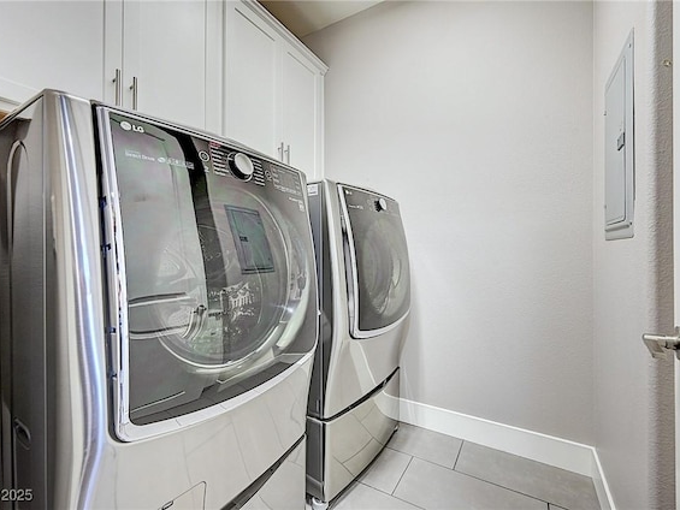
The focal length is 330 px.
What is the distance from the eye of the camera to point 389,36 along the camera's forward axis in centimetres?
227

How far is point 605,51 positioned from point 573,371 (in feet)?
4.98

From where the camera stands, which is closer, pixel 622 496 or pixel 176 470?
pixel 176 470

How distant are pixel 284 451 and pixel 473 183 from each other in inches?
67.1

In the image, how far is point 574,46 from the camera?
1692 mm

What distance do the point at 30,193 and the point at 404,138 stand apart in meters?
1.97

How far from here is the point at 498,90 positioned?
6.22 ft

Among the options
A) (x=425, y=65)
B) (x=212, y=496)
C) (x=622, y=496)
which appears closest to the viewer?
(x=212, y=496)

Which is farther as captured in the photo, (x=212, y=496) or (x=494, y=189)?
(x=494, y=189)

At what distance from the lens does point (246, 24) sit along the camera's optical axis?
1.91 metres

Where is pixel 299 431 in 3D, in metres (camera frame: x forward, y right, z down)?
(1.19, -0.14, 0.63)

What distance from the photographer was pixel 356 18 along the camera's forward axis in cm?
241

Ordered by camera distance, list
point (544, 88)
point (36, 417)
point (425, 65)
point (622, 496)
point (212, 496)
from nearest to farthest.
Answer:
point (36, 417)
point (212, 496)
point (622, 496)
point (544, 88)
point (425, 65)

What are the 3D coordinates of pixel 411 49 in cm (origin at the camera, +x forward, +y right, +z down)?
(219, 47, -136)

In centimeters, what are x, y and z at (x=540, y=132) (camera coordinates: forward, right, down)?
(178, 110, -67)

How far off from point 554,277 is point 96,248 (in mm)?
1965

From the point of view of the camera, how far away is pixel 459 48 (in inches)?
79.6

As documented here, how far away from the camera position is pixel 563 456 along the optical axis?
172 cm

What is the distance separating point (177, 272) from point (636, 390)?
133 centimetres

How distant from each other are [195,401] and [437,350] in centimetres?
164

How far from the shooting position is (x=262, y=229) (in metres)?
0.99

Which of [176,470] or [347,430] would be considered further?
[347,430]

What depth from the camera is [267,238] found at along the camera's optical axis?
101 cm
